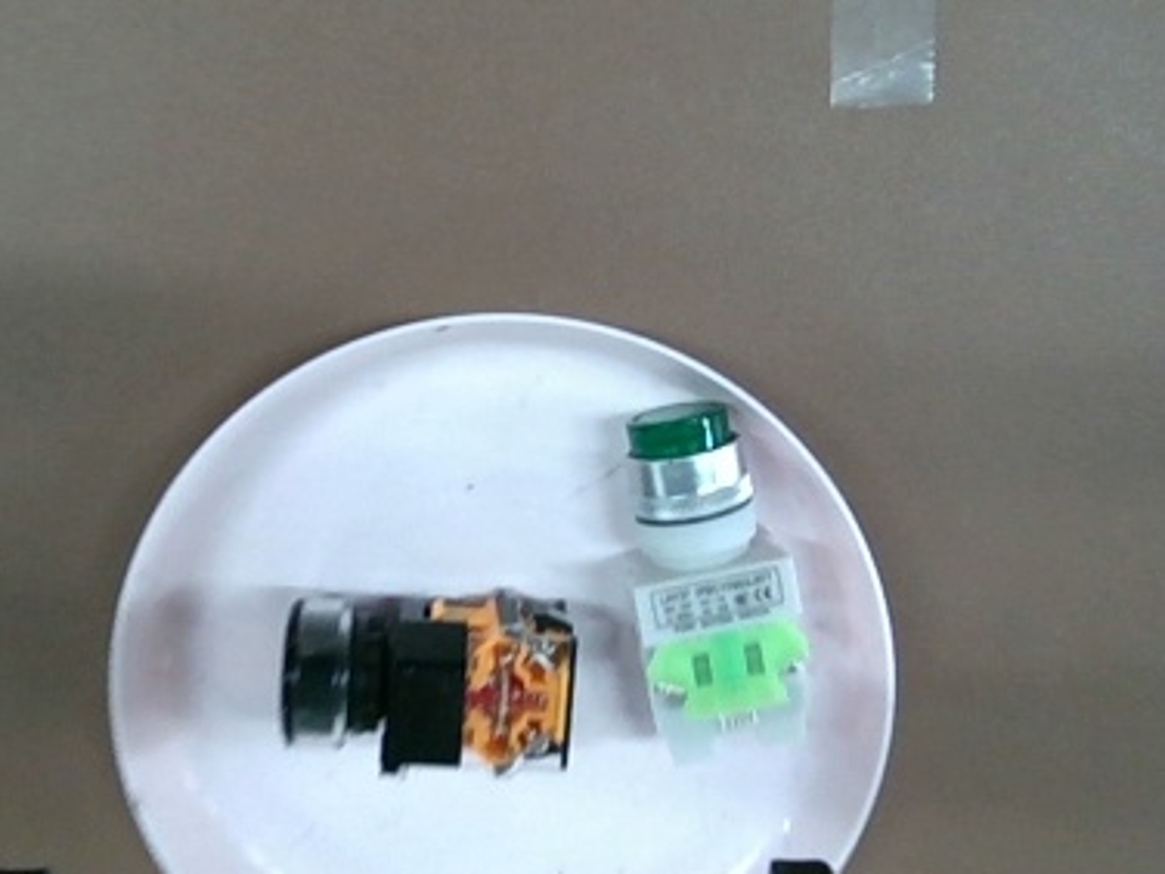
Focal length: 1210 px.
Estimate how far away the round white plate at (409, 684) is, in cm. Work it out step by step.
Physical size: about 18.6 cm
Edges: (113, 684), (893, 684)
Size in pixels = 893 - 113 = 780 px
Distance = focal length * physical size / size in pixels = 1210 * 18.6 / 780 = 28.9 cm
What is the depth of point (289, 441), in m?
0.28
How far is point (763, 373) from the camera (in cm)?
28.9
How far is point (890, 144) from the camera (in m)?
0.28
